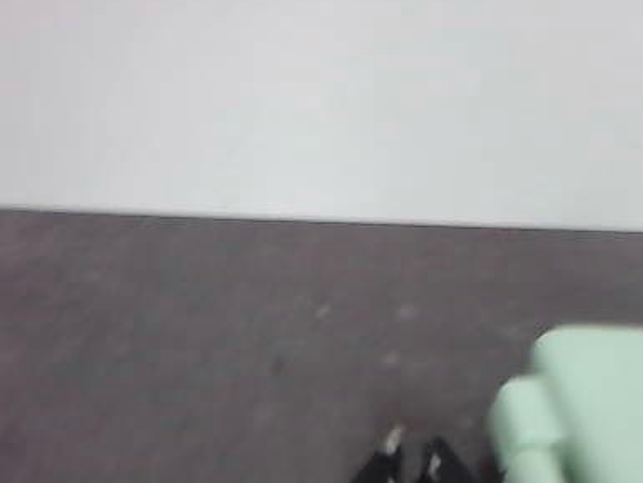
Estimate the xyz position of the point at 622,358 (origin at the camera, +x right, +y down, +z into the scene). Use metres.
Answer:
(0.143, 0.056, 0.347)

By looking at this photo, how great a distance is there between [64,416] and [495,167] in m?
0.457

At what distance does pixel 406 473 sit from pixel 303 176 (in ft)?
1.284

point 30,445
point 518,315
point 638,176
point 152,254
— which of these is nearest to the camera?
point 30,445

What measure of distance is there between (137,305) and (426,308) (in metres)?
0.215

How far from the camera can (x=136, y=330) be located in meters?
0.544

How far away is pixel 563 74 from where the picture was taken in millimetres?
695

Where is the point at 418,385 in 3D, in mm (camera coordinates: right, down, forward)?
(62, 93, 482)

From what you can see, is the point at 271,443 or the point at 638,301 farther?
the point at 638,301

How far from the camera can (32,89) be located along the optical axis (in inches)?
28.03

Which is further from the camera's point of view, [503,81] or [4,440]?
[503,81]

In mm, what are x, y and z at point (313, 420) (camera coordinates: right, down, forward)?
(-5, 106, 447)

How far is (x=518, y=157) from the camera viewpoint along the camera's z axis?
2.389 ft

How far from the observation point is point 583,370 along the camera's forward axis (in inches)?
13.28

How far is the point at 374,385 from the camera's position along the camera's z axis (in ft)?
1.580

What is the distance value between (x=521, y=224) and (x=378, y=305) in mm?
244

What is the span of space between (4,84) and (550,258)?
1.660 ft

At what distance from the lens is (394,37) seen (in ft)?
2.249

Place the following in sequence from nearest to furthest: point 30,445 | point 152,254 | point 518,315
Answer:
point 30,445 < point 518,315 < point 152,254

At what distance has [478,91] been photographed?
70.3 cm

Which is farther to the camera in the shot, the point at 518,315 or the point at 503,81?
the point at 503,81

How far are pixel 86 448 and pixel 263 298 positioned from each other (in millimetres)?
200

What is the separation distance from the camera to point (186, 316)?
22.19 inches
